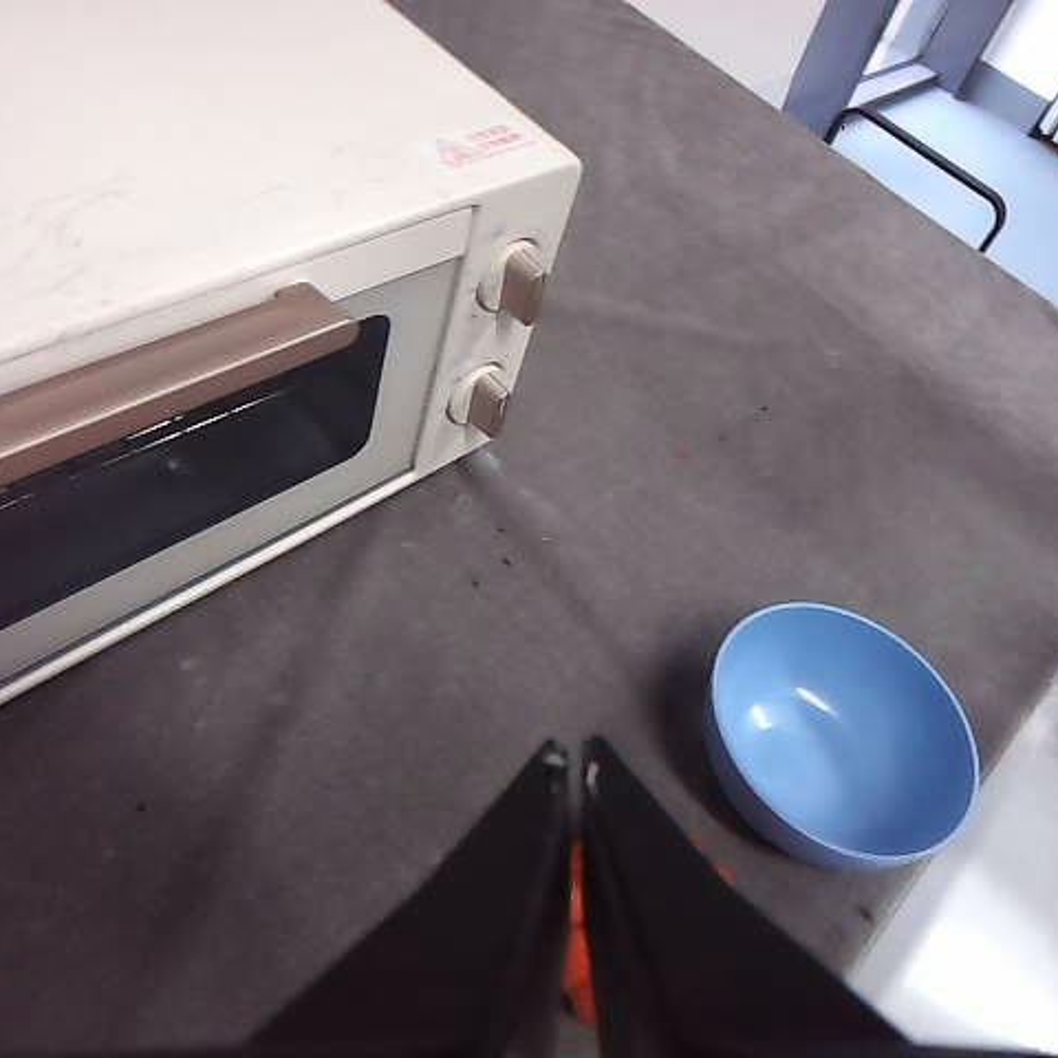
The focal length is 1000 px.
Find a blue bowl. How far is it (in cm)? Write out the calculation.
Position in the image: (840, 748)
Edge pixels: (708, 736), (970, 736)
Size in pixels = 970 − 708 = 262 px
Real size ≈ 13.4 cm
Distance from the camera = focal length × real size / size in pixels = 1000 × 13.4 / 262 = 51.1 cm
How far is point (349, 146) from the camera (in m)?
0.389
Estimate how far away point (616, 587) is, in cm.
56.6
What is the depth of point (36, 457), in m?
0.282
